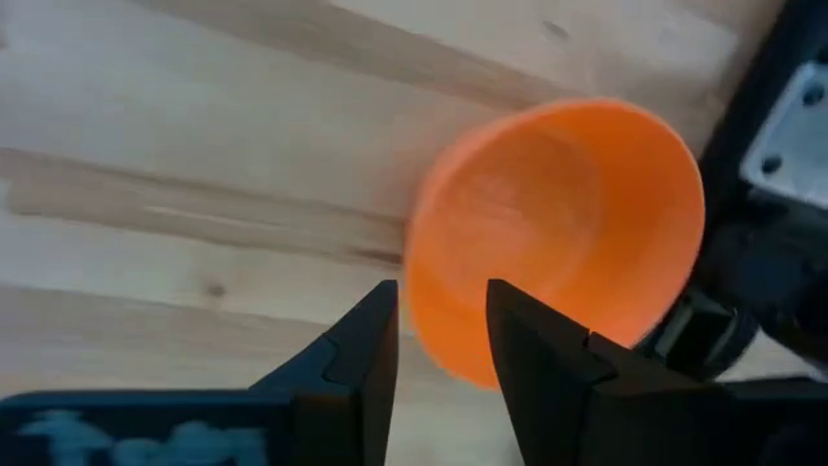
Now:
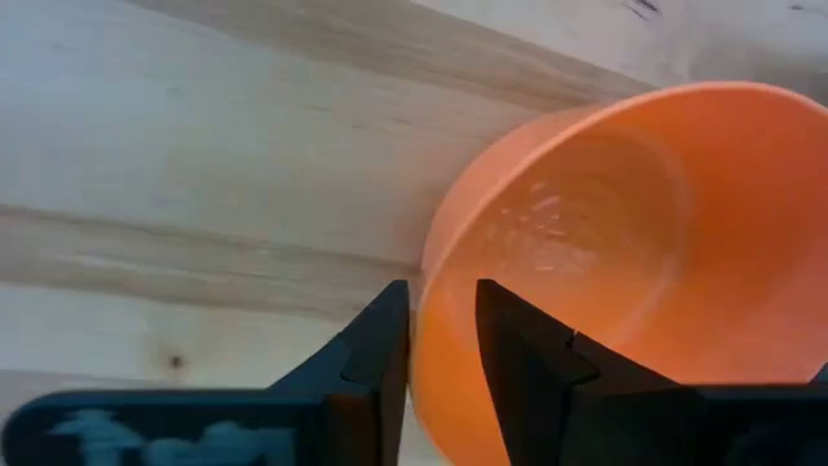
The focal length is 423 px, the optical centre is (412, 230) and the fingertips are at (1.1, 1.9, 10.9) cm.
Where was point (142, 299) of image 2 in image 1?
[190, 240]
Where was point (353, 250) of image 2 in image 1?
[356, 206]
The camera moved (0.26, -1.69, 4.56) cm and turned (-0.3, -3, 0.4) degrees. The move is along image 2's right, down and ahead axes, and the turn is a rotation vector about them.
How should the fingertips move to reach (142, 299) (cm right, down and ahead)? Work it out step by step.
In image 1: (190, 240)
Lens distortion: small
With the camera's turn undone = (190, 240) rotated by (0.3, 3, -0.4) degrees = (218, 239)
Parallax in x = 218 - 142 = 76 px
Pixels from centre = 218 - 412 = -194 px
Depth = (focal length · move right - pixels from centre · move ahead) / parallax = (423 · 0.26 - (-194) · 4.56) / 76 = (109.98 - (-884.64)) / 76 = 994.62 / 76 = 13.1 cm
Right of the camera = (x - centre x) · depth / focal length = (142 - 412) · 13.1 / 423 = -8.4 cm
Down from the camera = (y - centre y) · depth / focal length = (299 - 230) · 13.1 / 423 = 2.1 cm
From the fingertips = (right, down, depth) - fingertips = (-8.4, 2.1, 13.1) - (1.1, 1.9, 10.9) = (-9.5, 0.2, 2.2) cm
Between the fingers? no
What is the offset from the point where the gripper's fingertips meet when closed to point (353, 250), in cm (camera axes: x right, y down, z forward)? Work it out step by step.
In image 1: (356, 206)
Lens distortion: small
With the camera's turn undone = (356, 206) rotated by (0.3, 3, -0.4) degrees = (378, 204)
Parallax in y = 204 - 250 = -46 px
Pixels from centre = 204 - 230 = -26 px
Depth = (focal length · move down - pixels from centre · move ahead) / parallax = (423 · (-1.69) - (-26) · 4.56) / (-46) = (-714.87 - (-118.56)) / (-46) = -596.31 / (-46) = 13.0 cm
Right of the camera = (x - centre x) · depth / focal length = (353 - 412) · 13.0 / 423 = -1.8 cm
Down from the camera = (y - centre y) · depth / focal length = (250 - 230) · 13.0 / 423 = 0.6 cm
From the fingertips = (right, down, depth) - fingertips = (-1.8, 0.6, 13.0) - (1.1, 1.9, 10.9) = (-2.9, -1.3, 2.1) cm
Between the fingers? no
